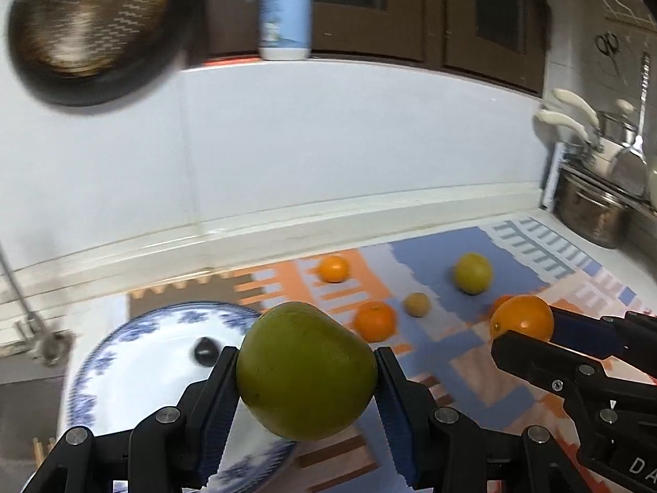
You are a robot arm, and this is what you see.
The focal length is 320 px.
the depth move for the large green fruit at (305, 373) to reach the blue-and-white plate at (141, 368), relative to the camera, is farther
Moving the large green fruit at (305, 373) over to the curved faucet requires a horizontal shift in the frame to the left.
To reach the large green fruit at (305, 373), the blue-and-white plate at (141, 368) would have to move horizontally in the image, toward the right.
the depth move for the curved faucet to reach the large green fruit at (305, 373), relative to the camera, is closer
